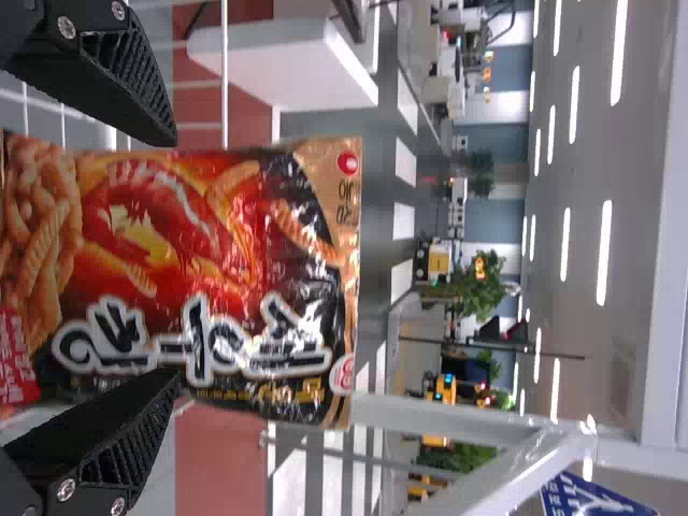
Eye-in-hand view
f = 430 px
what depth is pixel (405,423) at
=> Roughly 27.5 cm.
